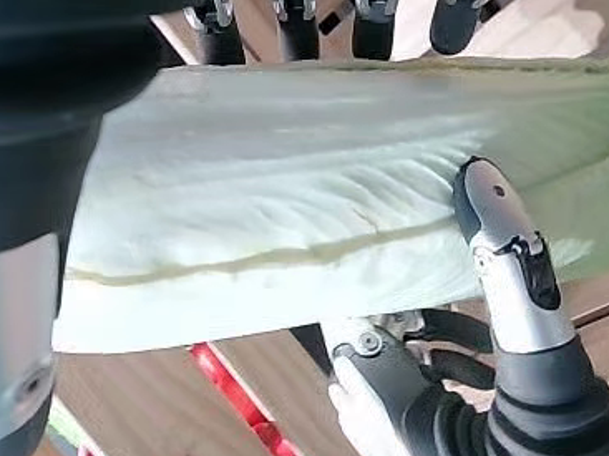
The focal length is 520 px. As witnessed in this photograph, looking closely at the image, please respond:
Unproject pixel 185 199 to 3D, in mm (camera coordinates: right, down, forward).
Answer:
(-28, -7, 127)

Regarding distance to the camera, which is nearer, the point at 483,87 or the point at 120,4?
the point at 120,4

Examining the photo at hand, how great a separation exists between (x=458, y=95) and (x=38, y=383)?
13.1cm

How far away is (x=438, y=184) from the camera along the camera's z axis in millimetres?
151

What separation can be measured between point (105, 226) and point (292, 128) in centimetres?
5.0

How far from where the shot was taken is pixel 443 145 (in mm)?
153

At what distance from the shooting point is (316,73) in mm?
143

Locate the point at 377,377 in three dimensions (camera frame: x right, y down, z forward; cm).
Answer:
(2.5, 5.1, 18.0)

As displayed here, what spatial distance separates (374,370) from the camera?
7.15 inches

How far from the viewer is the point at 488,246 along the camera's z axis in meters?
0.14

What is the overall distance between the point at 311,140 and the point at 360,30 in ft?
0.17

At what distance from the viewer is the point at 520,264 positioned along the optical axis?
5.43 inches

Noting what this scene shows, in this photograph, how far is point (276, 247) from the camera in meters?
0.14

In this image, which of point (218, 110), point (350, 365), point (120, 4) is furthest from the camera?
point (350, 365)

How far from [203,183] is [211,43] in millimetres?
60

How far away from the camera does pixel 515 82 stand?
164mm

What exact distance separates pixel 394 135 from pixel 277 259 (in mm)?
47

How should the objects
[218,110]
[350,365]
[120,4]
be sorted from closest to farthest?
[120,4] < [218,110] < [350,365]

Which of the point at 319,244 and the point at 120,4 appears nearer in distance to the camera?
the point at 120,4

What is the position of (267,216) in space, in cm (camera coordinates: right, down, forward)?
(-0.9, -0.3, 13.1)

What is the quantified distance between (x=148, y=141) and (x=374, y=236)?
66 mm

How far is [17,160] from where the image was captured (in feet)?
0.20
